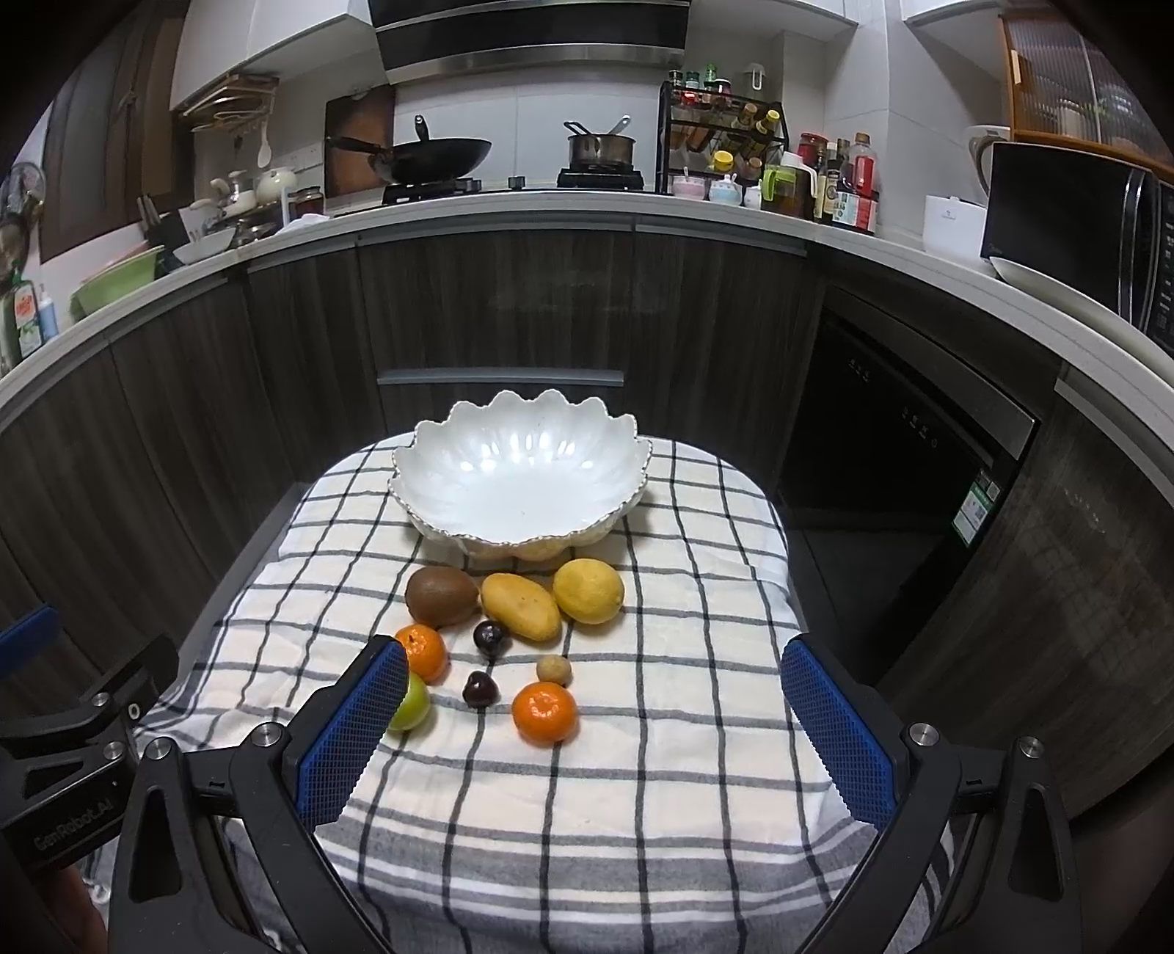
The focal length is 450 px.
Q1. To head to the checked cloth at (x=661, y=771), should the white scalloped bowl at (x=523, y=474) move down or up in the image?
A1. down

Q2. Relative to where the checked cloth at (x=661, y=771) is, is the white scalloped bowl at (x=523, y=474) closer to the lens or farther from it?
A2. farther

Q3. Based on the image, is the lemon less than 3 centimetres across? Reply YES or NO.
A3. NO

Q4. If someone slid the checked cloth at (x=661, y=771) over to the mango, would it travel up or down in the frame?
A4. up

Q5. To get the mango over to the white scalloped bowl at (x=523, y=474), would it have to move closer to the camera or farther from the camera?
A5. farther

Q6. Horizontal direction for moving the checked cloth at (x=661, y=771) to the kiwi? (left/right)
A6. left

